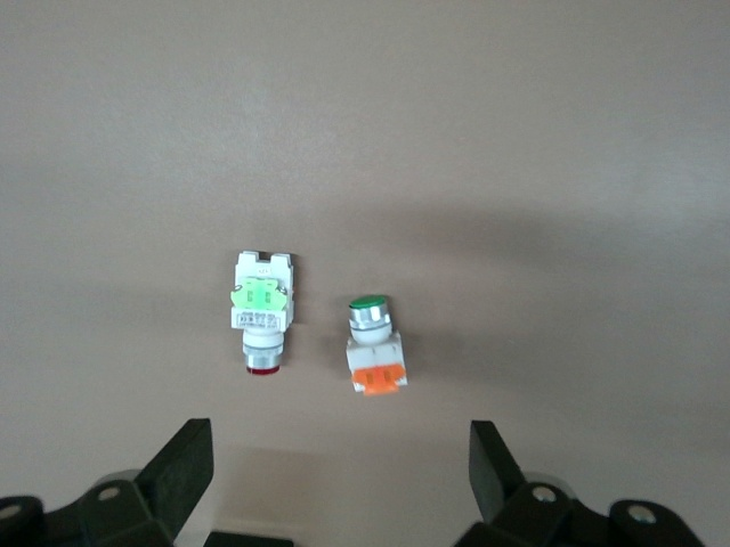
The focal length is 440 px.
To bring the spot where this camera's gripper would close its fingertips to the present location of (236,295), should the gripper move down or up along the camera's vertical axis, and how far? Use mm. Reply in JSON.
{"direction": "up", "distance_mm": 51}

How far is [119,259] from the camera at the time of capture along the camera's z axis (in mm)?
316

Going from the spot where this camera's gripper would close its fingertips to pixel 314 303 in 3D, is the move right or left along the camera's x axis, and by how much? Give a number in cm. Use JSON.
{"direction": "left", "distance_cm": 2.9}

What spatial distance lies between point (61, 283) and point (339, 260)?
8.08 inches

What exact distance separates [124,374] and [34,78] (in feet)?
0.702

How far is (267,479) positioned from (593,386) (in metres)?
0.260

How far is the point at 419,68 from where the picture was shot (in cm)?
28.5

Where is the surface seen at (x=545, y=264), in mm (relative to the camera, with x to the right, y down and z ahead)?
(124, -9, 308)

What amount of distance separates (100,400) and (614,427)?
0.393 metres

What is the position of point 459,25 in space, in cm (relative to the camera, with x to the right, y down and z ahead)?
(5.8, -16.1, 27.9)

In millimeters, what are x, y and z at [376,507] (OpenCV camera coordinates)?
(7, 183, 351)

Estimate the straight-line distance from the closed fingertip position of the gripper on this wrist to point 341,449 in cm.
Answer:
19.1

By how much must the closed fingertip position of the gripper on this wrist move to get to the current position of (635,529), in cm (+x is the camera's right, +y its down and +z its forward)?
(6.6, -1.0, -7.3)

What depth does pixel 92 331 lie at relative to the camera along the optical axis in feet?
1.075

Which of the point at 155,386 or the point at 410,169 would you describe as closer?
the point at 410,169

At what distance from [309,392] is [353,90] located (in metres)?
0.217

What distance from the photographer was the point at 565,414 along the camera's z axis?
330 mm

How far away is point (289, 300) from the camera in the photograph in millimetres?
303

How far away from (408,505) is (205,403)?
0.585 feet

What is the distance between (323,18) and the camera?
0.921 ft

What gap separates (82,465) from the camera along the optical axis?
351 millimetres

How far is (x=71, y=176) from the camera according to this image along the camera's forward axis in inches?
12.01

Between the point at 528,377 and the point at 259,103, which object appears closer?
the point at 259,103

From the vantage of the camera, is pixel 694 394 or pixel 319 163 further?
pixel 694 394

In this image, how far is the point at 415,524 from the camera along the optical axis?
0.353 meters
